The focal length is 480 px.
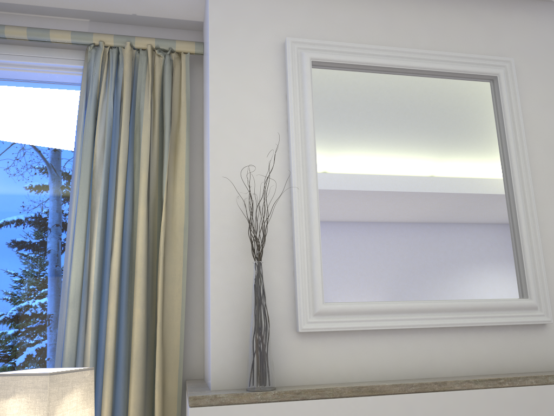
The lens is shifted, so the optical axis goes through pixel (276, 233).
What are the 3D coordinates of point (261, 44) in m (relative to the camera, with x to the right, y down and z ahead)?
(-0.05, -0.62, 1.57)

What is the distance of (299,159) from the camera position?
1.48 m

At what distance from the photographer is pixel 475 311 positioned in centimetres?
149

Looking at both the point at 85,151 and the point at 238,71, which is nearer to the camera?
the point at 238,71

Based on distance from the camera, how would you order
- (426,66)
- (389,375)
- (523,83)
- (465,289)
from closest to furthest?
(389,375) < (465,289) < (426,66) < (523,83)

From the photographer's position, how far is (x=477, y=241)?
1.56 m

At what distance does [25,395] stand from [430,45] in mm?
1662

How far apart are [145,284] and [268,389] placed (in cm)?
61

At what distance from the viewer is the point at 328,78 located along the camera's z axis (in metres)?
1.58

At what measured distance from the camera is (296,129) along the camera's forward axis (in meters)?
1.50

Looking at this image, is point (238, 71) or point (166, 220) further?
point (166, 220)

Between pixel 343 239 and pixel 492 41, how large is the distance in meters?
0.97

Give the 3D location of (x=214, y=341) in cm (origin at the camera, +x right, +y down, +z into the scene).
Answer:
(-18, 30, 134)

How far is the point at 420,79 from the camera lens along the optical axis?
5.41 feet

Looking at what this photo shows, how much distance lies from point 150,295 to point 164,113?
67 cm

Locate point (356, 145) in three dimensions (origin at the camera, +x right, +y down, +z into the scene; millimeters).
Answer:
(258, -285, 1548)

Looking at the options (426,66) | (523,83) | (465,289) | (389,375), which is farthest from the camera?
(523,83)

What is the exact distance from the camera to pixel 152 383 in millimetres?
1609

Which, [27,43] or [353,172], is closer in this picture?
[353,172]

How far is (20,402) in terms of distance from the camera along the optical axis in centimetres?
118

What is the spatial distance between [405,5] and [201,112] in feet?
2.78

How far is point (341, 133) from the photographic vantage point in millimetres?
1545

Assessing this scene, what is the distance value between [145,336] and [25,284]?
0.50 metres
